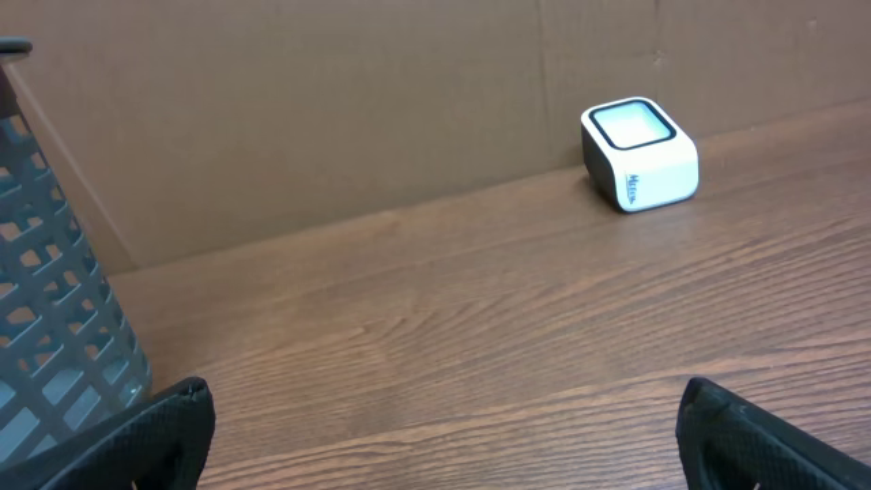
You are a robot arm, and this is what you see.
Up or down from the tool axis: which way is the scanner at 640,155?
down

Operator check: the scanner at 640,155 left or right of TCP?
right

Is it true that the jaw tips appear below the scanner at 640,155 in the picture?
yes

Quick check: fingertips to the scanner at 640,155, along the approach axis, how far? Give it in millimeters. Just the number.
377

